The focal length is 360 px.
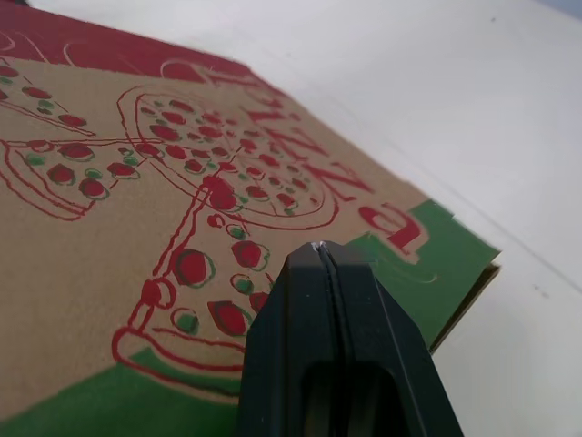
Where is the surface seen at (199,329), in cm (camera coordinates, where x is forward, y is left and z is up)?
(8.6, 2.2, -2.7)

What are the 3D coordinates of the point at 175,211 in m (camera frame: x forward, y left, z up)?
(0.114, 0.037, 0.002)

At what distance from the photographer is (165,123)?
15.6 cm

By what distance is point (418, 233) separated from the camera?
165 mm

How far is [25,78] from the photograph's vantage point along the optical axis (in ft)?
0.455

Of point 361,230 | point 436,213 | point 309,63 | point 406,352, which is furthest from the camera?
point 309,63

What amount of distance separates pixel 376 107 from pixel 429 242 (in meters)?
0.197

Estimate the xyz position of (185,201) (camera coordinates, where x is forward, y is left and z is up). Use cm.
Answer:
(12.0, 3.5, 0.6)

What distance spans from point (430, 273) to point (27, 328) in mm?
130

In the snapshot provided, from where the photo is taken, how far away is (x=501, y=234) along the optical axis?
246mm

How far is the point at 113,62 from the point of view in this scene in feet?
0.581

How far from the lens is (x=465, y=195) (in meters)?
0.266

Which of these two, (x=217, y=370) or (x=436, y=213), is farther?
(x=436, y=213)

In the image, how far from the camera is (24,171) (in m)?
0.101

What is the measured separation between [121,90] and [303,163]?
0.299ft

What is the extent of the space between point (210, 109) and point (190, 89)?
21 millimetres

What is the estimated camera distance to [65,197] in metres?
0.101

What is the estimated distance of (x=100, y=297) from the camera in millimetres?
83

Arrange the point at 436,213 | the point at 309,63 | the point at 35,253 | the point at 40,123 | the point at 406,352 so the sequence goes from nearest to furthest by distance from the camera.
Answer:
the point at 406,352, the point at 35,253, the point at 40,123, the point at 436,213, the point at 309,63

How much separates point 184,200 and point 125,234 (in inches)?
0.99

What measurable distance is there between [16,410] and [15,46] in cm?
15.8

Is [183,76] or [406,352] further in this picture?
[183,76]

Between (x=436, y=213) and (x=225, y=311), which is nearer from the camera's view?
(x=225, y=311)
